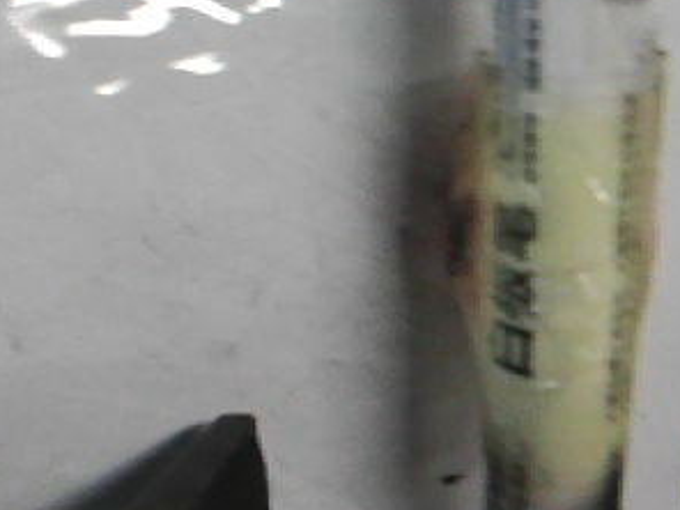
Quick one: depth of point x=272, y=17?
11.7 centimeters
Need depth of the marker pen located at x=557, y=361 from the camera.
10.8 centimeters
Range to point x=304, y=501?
13.4 centimeters
